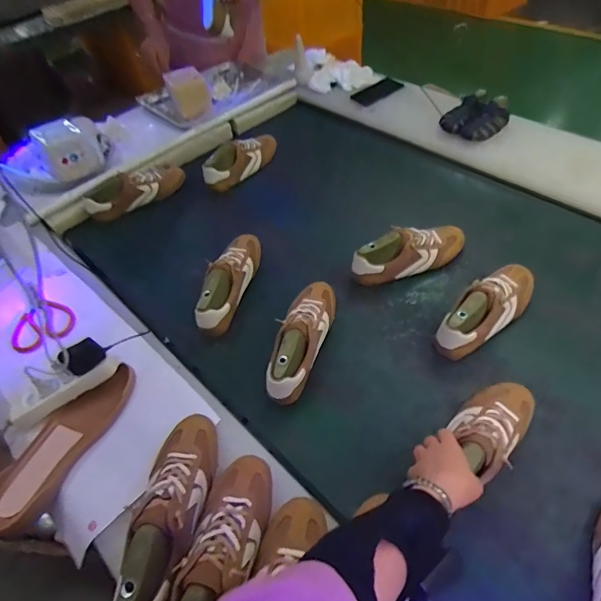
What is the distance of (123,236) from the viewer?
1.144m

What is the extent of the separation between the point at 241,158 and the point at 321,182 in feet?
0.725

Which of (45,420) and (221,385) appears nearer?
(45,420)

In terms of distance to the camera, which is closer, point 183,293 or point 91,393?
point 91,393

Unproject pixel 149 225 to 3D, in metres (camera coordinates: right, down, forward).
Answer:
(-0.414, -0.207, 1.151)

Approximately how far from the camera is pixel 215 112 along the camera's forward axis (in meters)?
1.215

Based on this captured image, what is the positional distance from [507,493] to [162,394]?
0.563 m

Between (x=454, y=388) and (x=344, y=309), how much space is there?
0.870 ft

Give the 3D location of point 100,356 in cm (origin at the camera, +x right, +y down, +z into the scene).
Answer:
(-32.2, 9.1, 68.0)

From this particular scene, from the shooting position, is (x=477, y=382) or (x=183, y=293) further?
(x=183, y=293)

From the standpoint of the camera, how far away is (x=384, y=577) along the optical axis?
1.161 ft

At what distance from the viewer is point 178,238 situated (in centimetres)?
117.1

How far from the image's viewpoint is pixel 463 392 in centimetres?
70.3

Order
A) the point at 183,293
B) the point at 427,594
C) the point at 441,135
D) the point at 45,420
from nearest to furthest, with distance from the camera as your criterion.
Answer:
the point at 427,594 < the point at 45,420 < the point at 183,293 < the point at 441,135

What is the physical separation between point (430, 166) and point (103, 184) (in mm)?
840

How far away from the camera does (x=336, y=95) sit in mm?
1324

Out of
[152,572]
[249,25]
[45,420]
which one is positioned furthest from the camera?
[249,25]

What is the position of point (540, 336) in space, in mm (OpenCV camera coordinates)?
(443, 67, 760)

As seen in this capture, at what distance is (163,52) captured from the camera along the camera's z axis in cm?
141.1

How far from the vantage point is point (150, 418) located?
69.8cm

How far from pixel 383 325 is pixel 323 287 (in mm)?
143

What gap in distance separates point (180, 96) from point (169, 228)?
372mm

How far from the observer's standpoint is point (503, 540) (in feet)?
1.870
